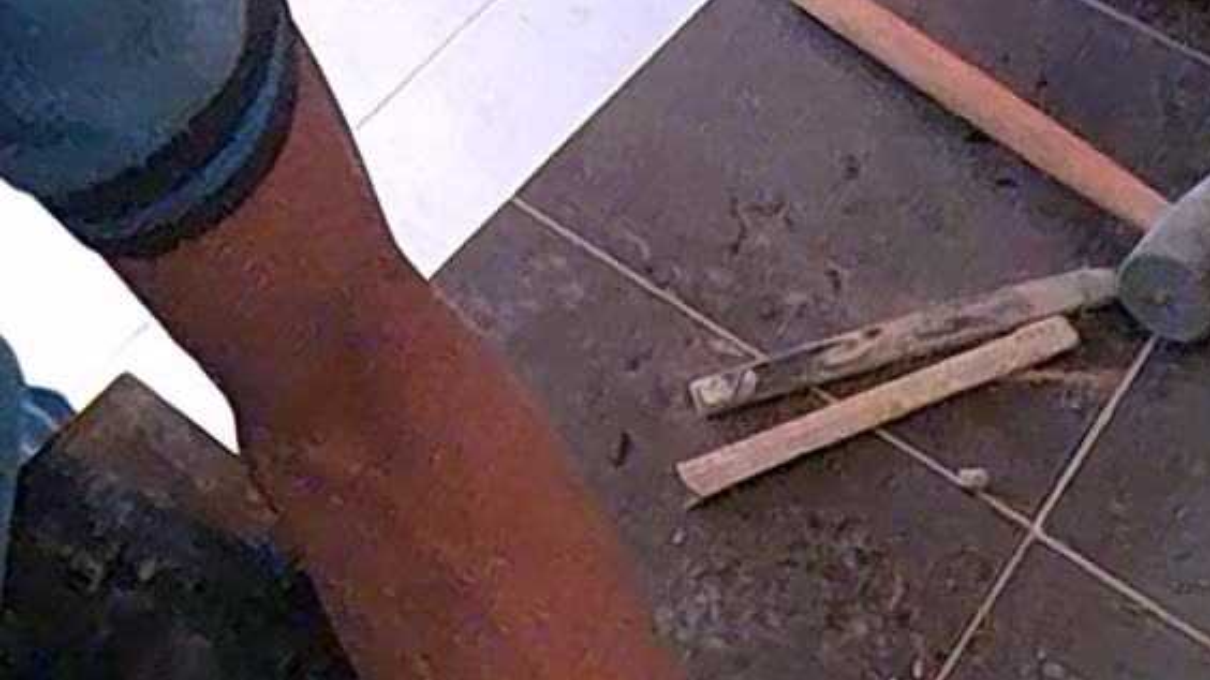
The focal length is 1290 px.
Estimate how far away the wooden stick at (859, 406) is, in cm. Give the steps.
Edges: (684, 485), (1077, 330)
Physical size ≈ 19.0 cm
Size in the image = √((1077 - 684)² + (485 - 330)²) = 422 px
Distance from the camera = focal length · physical size / size in the image = 1290 · 19.0 / 422 = 58.1 cm
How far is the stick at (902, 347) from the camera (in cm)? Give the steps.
Edges: (690, 401), (1116, 279)
Physical size ≈ 20.5 cm
Size in the image = √((1116 - 690)² + (401 - 279)²) = 443 px
Distance from the camera = focal length · physical size / size in the image = 1290 · 20.5 / 443 = 59.7 cm
